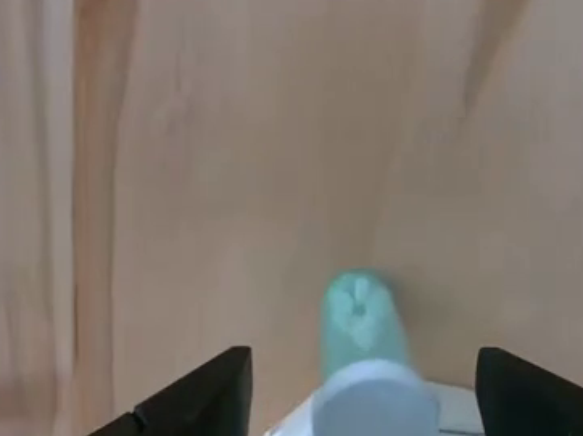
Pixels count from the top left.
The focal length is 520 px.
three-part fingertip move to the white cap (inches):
right: 0.1, then down: 0.6, then forward: 0.4
